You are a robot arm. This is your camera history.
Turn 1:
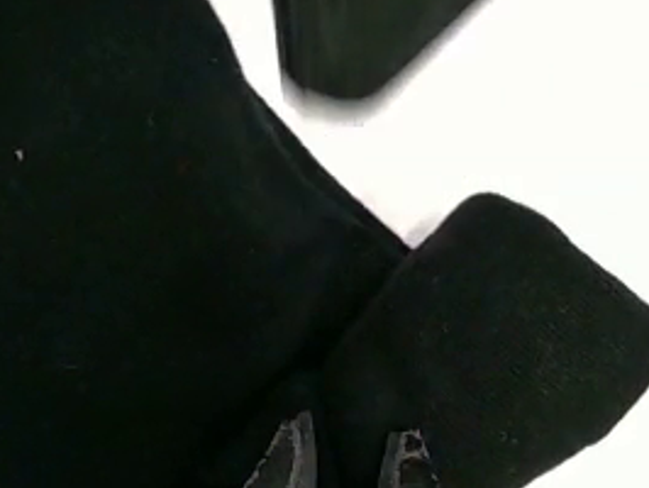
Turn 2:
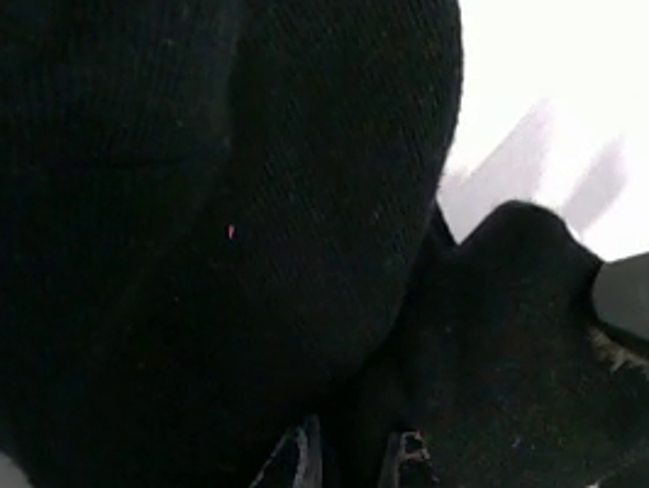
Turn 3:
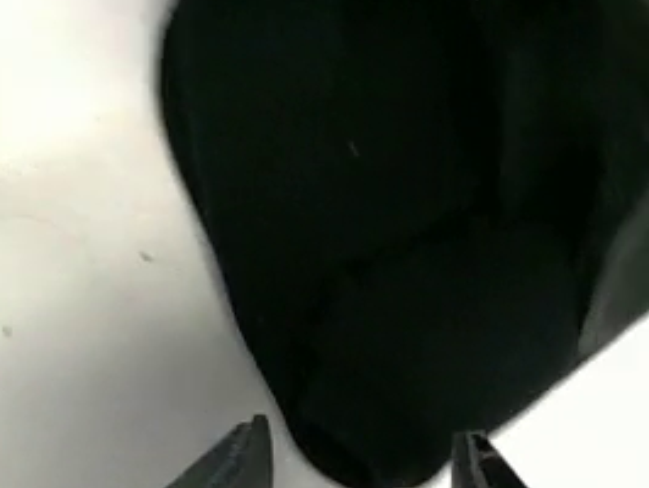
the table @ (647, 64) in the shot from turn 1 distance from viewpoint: 9.3 inches
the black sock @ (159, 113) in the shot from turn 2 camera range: 4.1 inches
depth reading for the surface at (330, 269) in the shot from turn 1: 6.5 inches
